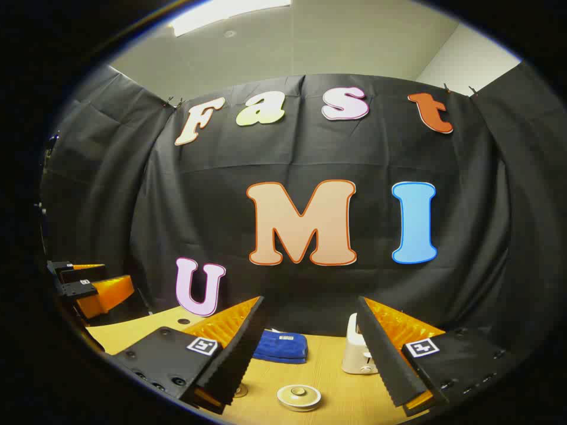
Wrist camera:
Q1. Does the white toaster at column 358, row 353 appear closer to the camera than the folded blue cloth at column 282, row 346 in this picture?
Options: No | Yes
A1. Yes

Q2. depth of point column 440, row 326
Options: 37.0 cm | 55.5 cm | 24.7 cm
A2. 37.0 cm

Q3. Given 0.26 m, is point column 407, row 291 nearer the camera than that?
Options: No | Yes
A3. No

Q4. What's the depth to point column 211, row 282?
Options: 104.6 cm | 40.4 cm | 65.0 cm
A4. 65.0 cm

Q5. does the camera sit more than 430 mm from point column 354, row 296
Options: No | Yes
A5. Yes

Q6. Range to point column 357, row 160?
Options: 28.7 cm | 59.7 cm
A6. 59.7 cm

